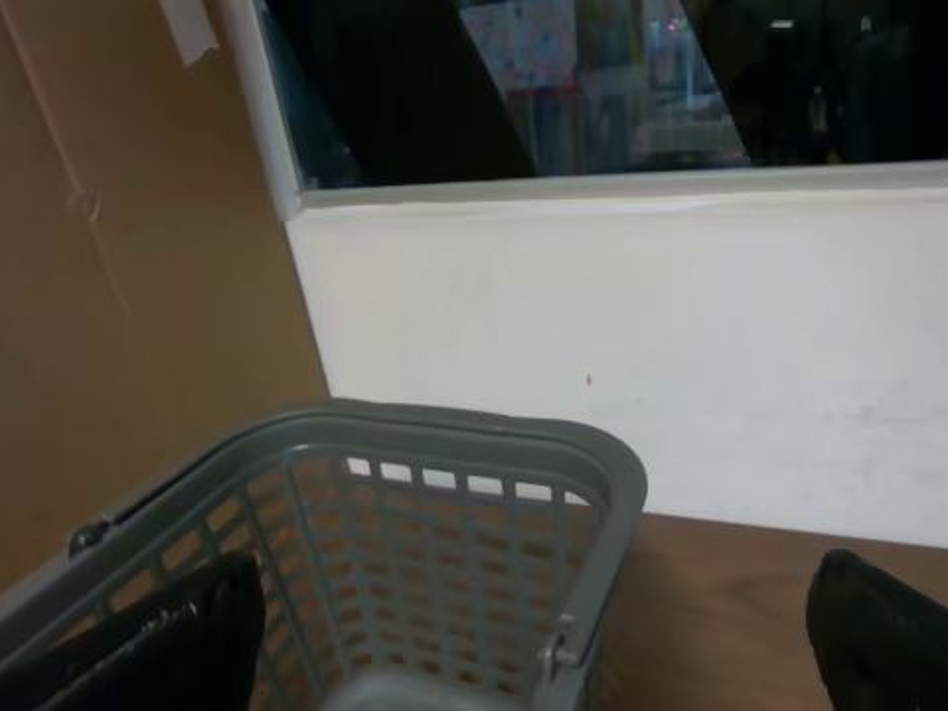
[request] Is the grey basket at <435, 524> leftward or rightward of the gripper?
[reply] Left, I think.
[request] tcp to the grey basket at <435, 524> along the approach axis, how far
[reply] 27.7 centimetres.
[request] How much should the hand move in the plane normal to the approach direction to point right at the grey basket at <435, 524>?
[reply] The gripper should go 6.8 centimetres to the left and 22.8 centimetres down.
